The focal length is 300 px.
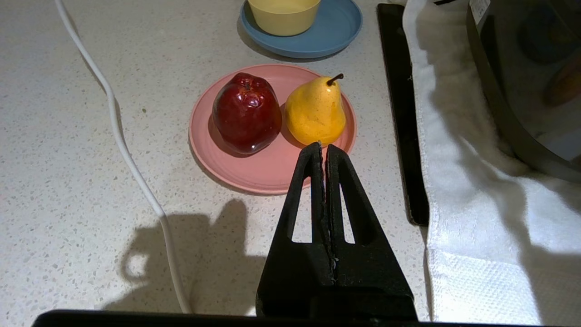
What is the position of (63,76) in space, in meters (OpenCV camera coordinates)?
(-0.310, -0.125, 0.397)

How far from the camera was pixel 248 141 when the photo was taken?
304 mm

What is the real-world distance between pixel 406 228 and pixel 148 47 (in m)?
0.44

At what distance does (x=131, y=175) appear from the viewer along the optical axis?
0.33 m

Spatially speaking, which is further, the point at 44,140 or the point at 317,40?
the point at 317,40

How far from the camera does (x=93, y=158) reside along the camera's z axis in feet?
1.10

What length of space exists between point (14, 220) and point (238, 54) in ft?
1.11

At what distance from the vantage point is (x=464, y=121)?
39.7cm

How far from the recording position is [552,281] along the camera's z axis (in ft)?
0.94

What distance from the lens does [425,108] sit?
0.41 metres

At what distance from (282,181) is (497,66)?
29.0 centimetres

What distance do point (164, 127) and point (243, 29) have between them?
0.751 feet

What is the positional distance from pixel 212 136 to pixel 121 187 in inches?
4.40

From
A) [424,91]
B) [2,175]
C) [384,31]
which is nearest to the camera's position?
[2,175]

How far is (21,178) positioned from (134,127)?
0.12 metres

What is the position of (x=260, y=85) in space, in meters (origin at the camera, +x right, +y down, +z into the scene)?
(-0.030, -0.082, 0.292)

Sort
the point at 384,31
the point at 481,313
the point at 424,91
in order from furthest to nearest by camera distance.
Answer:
the point at 384,31 > the point at 424,91 > the point at 481,313

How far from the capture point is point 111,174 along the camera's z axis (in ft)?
1.07

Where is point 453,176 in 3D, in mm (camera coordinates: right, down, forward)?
(192, 11, 348)

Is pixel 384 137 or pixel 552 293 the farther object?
pixel 384 137

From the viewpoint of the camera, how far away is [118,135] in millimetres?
350

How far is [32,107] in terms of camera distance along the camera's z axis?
36.6cm

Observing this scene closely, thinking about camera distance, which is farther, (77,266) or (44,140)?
(44,140)
